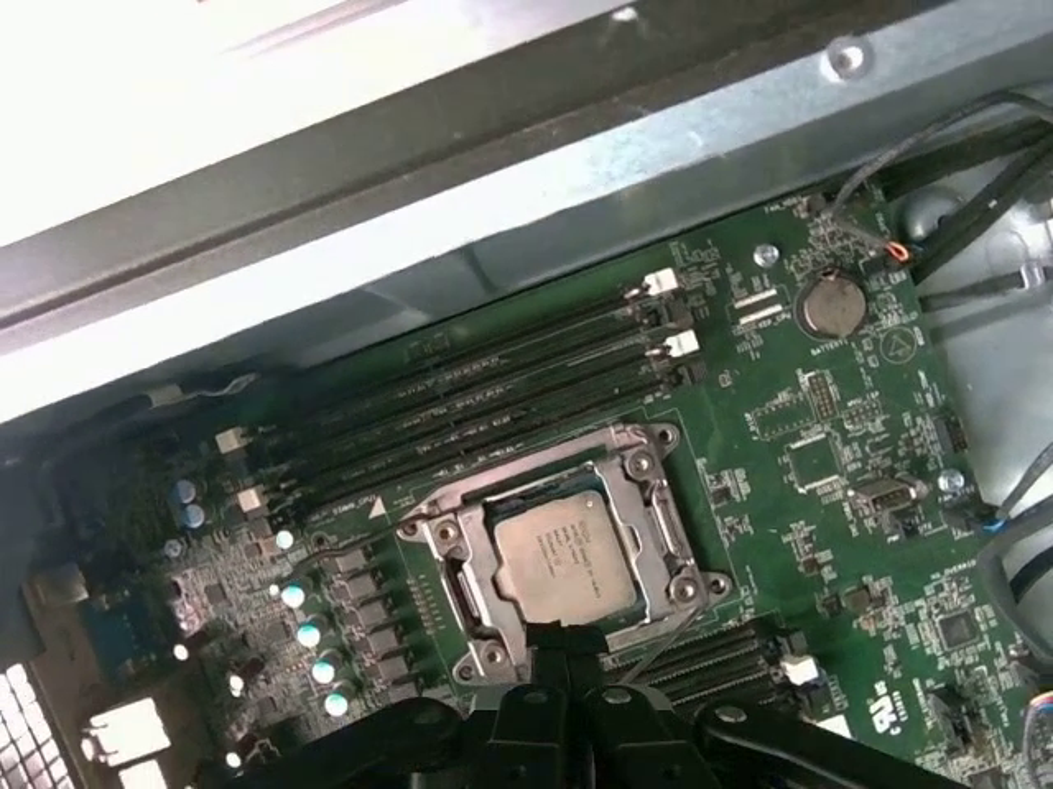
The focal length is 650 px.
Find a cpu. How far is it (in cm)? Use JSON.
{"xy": [563, 561], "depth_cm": 22.2}
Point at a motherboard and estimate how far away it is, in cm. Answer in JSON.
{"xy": [823, 477], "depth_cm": 22.7}
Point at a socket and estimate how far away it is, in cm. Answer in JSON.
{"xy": [476, 539], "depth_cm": 22.2}
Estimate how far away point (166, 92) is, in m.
0.245
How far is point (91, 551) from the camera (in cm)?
21.8
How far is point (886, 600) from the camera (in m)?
0.229
